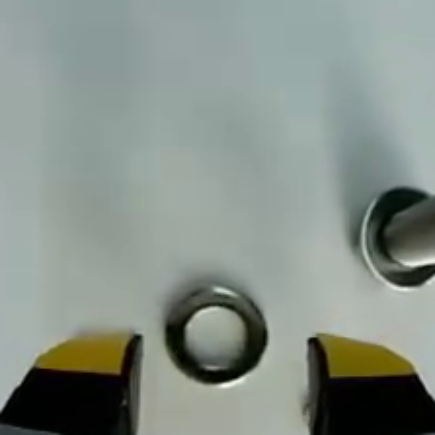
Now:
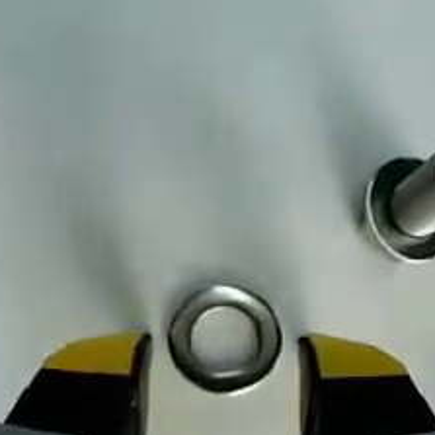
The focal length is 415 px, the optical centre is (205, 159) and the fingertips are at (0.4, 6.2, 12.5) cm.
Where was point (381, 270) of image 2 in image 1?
[368, 291]
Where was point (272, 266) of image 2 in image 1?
[266, 274]
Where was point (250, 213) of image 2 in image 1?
[252, 223]
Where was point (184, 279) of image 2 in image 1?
[182, 280]
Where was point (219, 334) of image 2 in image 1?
[213, 330]
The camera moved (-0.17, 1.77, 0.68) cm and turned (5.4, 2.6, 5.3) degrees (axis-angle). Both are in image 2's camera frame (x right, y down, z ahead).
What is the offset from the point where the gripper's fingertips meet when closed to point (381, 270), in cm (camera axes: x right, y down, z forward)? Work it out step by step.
Match in image 1: (368, 291)
Lens distortion: large, but it has little effect on this depth
With the camera's turn undone = (368, 291) rotated by (-5.4, -2.6, -5.3) degrees = (365, 317)
Parallax in y = 317 − 270 = 47 px
Pixels from centre = 317 − 159 = 158 px
Depth = (focal length × move down − pixels from centre × move ahead) ÷ parallax = (415 × 1.77 − 158 × 0.68) ÷ 47 = (734.55 − 107.44) ÷ 47 = 627.11 ÷ 47 = 13.3 cm
Right of the camera ≈ 6.2 cm
Down from the camera ≈ 3.9 cm
Offset = (right, down, depth) − fingertips = (6.2, 3.9, 13.3) − (0.4, 6.2, 12.5) = (5.8, -2.3, 0.8) cm
Would the fingertips close on that exact spot? no
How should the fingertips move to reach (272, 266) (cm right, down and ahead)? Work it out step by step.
Match in image 1: (266, 274)
Lens distortion: small
With the camera's turn undone = (266, 274) rotated by (-5.4, -2.6, -5.3) degrees = (261, 311)
Parallax in y = 311 − 266 = 45 px
Pixels from centre = 311 − 159 = 152 px
Depth = (focal length × move down − pixels from centre × move ahead) ÷ parallax = (415 × 1.77 − 152 × 0.68) ÷ 45 = (734.55 − 103.36) ÷ 45 = 631.19 ÷ 45 = 14.0 cm
Right of the camera = (x − centre x) × depth ÷ focal length = (272 − 205) × 14.0 ÷ 415 = 2.3 cm
Down from the camera = (y − centre y) × depth ÷ focal length = (266 − 159) × 14.0 ÷ 415 = 3.6 cm
Offset = (right, down, depth) − fingertips = (2.3, 3.6, 14.0) − (0.4, 6.2, 12.5) = (1.9, -2.6, 1.5) cm
Would the fingertips close on that exact spot? no
